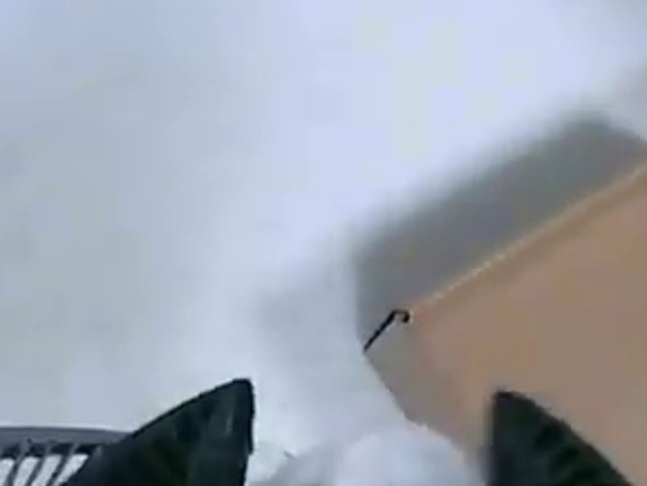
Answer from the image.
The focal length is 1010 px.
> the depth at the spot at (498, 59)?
0.384 metres
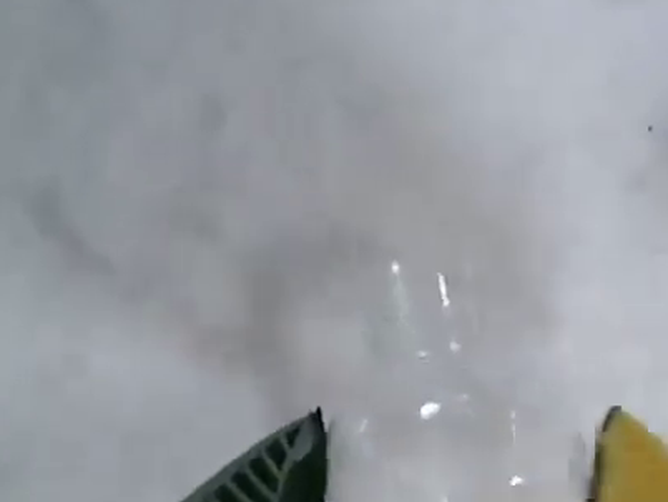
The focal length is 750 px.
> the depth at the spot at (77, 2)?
0.130 metres
